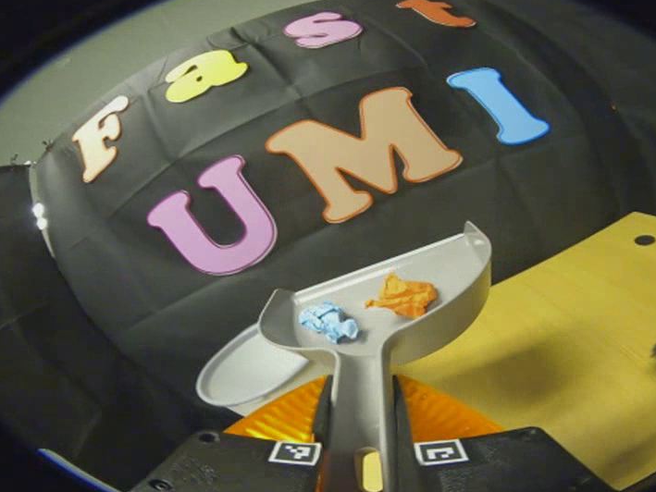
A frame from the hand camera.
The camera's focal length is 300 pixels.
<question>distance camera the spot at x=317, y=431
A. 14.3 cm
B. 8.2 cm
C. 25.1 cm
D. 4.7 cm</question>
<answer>B</answer>
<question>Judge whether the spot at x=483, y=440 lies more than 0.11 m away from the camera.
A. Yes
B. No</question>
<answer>B</answer>
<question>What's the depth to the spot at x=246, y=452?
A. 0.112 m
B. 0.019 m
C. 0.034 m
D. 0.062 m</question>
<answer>D</answer>
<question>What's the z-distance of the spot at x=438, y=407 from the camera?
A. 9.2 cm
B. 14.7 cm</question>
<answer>A</answer>
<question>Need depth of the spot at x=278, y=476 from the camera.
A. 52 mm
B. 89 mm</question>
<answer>A</answer>
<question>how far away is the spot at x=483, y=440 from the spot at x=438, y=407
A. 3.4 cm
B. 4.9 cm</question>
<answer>A</answer>
